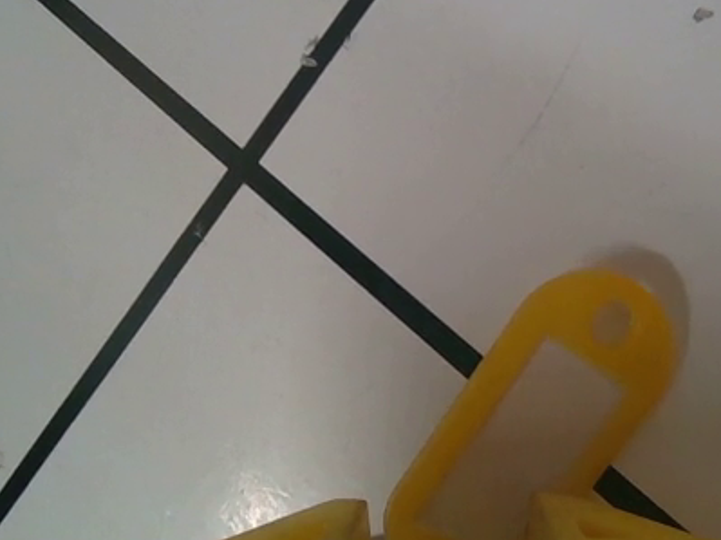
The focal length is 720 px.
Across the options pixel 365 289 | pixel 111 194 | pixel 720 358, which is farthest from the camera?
pixel 111 194

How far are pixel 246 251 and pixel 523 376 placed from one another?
4.8cm

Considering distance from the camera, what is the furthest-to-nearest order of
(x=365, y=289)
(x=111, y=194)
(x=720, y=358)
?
(x=111, y=194)
(x=365, y=289)
(x=720, y=358)

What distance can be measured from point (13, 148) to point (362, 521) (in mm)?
97

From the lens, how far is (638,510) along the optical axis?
0.090m

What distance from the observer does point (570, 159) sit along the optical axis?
9.7 cm

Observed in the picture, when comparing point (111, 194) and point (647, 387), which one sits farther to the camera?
point (111, 194)

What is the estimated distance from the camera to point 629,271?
9.3 centimetres

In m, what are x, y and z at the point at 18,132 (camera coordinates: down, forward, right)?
(-0.025, 0.138, -0.063)

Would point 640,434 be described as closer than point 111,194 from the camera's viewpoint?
Yes

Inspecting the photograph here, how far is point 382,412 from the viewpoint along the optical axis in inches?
4.13

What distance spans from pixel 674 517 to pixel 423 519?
0.034 m

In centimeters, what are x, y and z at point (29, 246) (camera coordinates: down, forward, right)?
(-0.4, 13.4, -5.9)

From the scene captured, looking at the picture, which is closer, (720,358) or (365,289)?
(720,358)

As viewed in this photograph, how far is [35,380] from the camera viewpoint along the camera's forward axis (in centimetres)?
13.1

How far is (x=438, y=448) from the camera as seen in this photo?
0.325 feet

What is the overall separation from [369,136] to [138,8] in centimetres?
5.2

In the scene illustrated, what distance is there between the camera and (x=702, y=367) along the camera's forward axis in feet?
0.289

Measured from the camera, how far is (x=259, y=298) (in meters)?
0.115

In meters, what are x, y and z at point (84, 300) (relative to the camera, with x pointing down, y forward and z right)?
(0.005, 0.129, -0.047)

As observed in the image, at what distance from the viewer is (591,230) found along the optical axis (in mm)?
95

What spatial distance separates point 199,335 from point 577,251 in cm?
6.1
